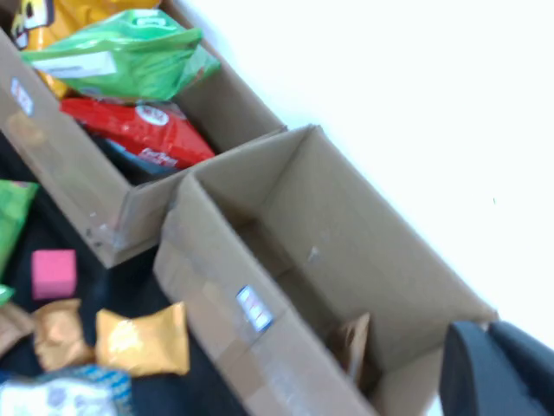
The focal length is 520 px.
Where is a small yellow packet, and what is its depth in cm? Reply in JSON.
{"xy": [144, 346], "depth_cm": 52.8}
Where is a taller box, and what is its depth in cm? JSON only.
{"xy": [118, 216], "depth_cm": 49.8}
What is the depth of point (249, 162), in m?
0.526
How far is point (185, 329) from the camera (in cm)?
57.2
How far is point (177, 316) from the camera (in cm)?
56.2
